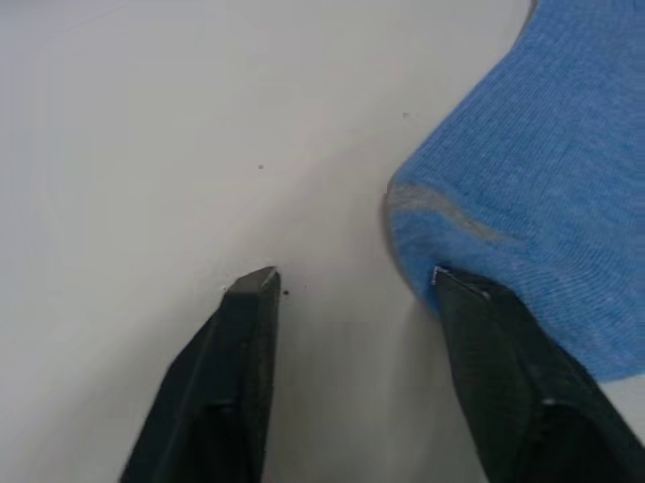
- How far away does point (359, 378) sit from the point where this was shot? Tell me briefly.
- About 94 mm from the camera.
- How far away does point (523, 210) sit from the point where this was shot? Tell me briefly.
- About 109 mm from the camera.
- How far away does point (458, 132) sit from the point where this was shot? Tell me briefly.
- About 120 mm from the camera.
- How far away does point (277, 416) sit from the point where this was shot? Tell me briefly.
- About 90 mm from the camera.
- How far away does point (310, 394) sit from the point where this was shot? Tell me briefly.
- About 93 mm from the camera.
- How far away does point (252, 282) sit from the point where this was shot? Tell me briefly.
- About 85 mm from the camera.
